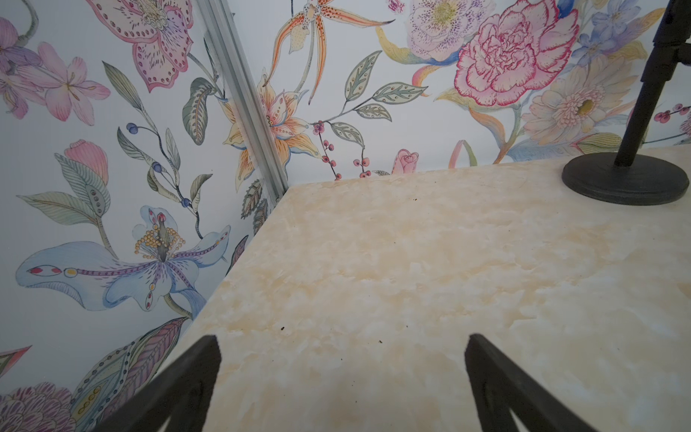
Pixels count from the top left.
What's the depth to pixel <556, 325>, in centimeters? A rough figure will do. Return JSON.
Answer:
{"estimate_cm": 21}
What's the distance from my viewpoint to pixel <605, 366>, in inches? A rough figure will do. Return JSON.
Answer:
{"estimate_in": 7}
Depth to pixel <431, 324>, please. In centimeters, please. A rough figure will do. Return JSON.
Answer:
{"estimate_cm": 23}
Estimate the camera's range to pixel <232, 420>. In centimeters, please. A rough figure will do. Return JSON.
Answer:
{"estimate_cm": 20}
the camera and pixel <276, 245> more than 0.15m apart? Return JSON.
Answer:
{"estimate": true}
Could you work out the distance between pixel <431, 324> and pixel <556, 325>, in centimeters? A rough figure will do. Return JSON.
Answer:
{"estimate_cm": 10}
